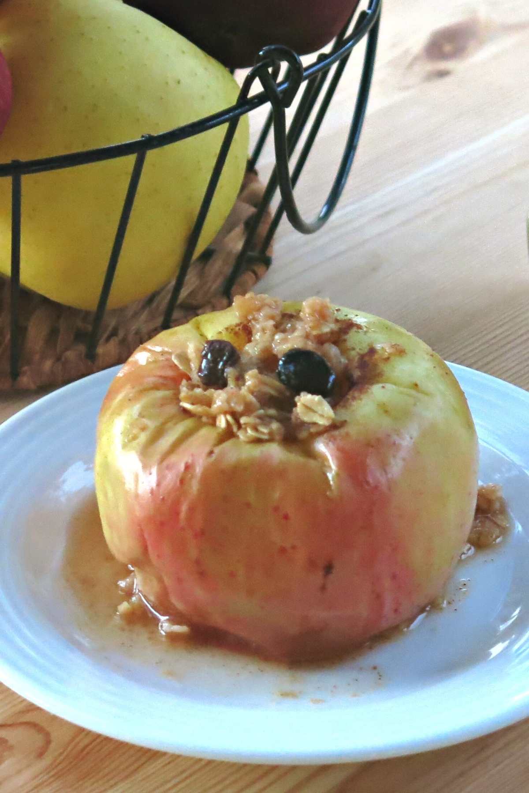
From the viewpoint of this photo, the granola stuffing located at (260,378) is 28.7 centimetres away.
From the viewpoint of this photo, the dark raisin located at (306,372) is 28.5 centimetres away.
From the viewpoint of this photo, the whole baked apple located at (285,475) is 27.1 centimetres away.
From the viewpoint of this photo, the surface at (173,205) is 36.3 centimetres away.
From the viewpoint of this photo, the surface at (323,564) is 27.2 centimetres away.
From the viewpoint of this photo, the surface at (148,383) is 29.6 centimetres away.
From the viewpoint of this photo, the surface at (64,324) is 38.8 centimetres away.
